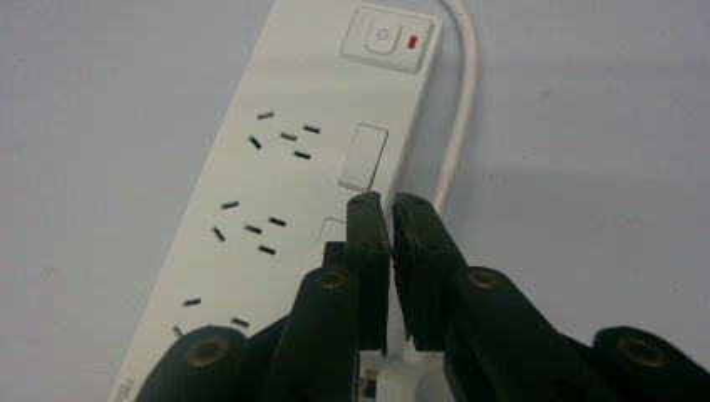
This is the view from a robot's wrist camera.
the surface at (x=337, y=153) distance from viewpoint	6.3 inches.
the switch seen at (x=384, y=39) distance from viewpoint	6.5 inches.
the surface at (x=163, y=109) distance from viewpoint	8.0 inches.
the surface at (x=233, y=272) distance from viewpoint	6.0 inches.
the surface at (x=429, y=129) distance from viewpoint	7.2 inches.
